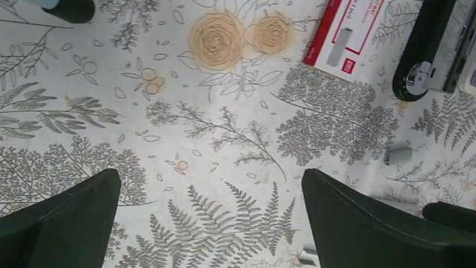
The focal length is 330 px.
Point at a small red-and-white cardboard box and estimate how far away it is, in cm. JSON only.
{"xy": [339, 44], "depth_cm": 23.2}
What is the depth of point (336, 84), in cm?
26.1
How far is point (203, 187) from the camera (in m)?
0.26
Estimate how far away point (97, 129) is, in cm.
21.9
